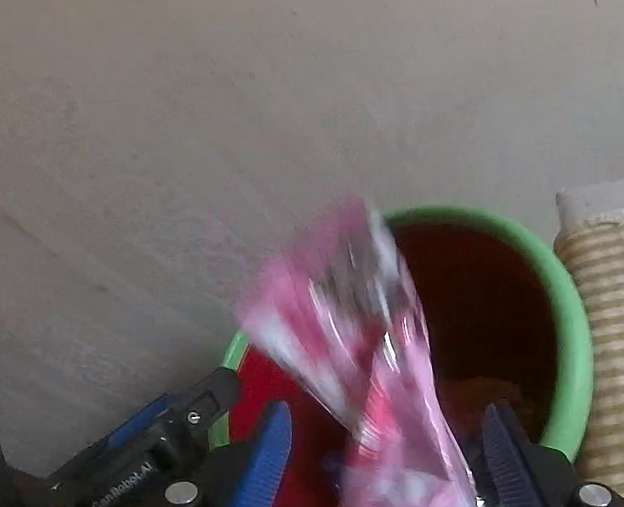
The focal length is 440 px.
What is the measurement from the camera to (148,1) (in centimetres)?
29.2

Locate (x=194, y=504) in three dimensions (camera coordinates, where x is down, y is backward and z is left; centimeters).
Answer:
(4.7, -7.2, 2.4)

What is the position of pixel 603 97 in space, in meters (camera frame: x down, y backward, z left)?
(-0.186, -0.389, -0.312)

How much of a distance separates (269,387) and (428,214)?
183 mm

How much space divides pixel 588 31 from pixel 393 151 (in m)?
0.243

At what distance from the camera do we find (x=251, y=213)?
1.465 feet

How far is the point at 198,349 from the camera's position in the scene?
57.7 cm

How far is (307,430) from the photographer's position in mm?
356

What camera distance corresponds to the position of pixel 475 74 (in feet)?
1.212

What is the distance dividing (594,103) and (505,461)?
45.8 cm

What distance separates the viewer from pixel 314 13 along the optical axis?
1.056 feet

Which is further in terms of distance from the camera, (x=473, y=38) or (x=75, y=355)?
(x=75, y=355)

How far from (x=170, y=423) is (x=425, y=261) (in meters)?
0.211

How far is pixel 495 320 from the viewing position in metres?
0.308

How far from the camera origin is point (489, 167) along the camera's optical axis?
1.450 ft

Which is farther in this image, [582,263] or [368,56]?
[368,56]

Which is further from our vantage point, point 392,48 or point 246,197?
point 246,197

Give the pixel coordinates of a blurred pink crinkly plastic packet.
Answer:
(377, 392)
